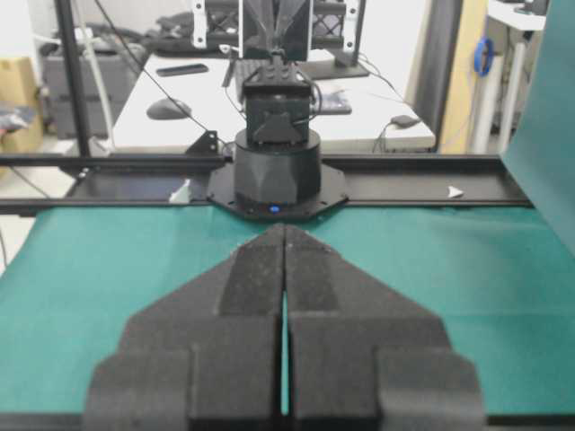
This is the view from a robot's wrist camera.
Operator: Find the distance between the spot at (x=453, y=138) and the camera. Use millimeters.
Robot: Looks like 1905 millimeters.
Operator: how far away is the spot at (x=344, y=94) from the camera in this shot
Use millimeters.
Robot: I'd say 1328 millimeters.
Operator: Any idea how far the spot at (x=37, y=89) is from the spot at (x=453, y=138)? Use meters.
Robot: Looks like 2.098 meters.
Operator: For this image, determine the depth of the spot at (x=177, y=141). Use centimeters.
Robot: I'd say 105.6 centimeters.
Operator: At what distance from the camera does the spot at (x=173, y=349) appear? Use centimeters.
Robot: The spot at (x=173, y=349) sits about 8.3 centimeters away.
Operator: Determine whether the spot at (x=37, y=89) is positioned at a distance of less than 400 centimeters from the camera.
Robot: Yes
